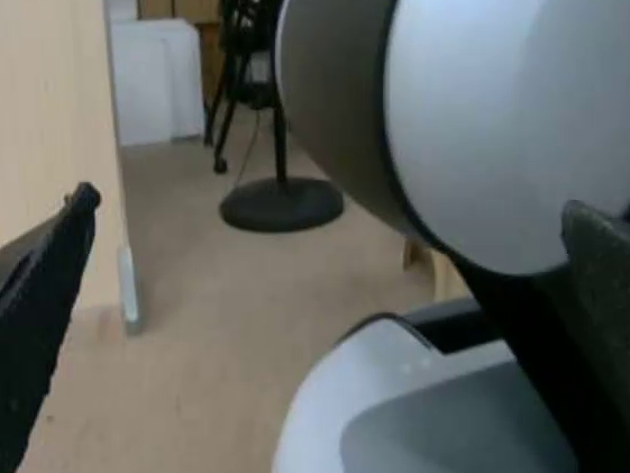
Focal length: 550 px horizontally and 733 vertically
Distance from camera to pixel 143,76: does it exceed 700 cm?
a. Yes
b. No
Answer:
b
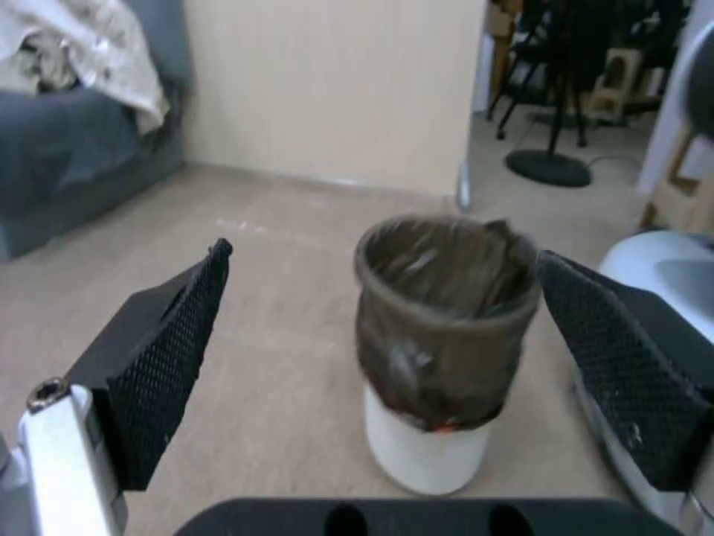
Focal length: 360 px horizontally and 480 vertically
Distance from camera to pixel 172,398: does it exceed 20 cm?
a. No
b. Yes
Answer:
a
